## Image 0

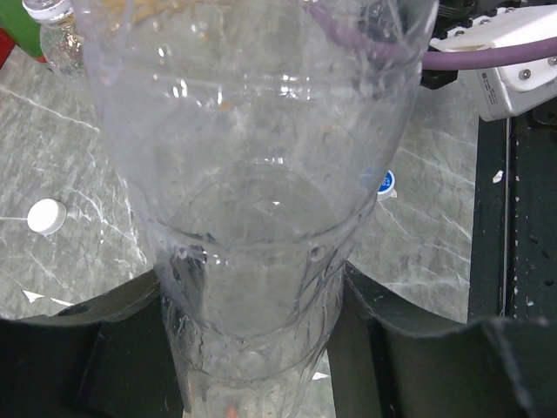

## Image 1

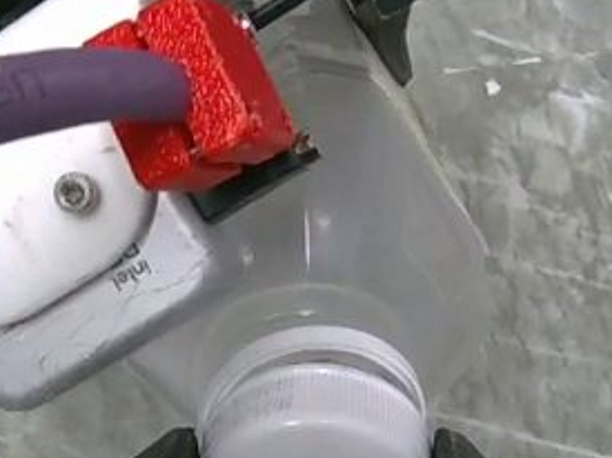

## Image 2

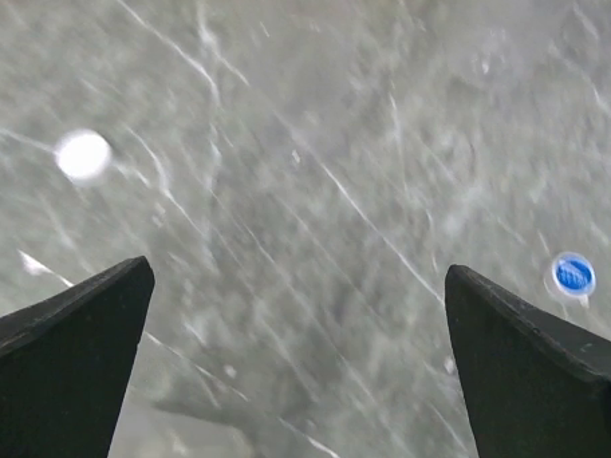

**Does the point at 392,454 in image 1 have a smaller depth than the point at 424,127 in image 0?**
yes

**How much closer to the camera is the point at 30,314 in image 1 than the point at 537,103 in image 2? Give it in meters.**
0.299 meters

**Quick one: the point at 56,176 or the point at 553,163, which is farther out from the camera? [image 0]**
the point at 56,176

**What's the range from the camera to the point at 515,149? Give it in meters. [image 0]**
0.321 meters

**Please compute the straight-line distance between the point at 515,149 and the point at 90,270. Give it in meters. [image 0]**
0.442 meters

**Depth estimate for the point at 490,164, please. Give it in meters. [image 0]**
0.326 meters

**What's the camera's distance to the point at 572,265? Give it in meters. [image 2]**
0.353 meters

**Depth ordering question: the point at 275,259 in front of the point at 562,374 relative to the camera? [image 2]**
no

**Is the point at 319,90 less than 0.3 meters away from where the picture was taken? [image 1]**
yes

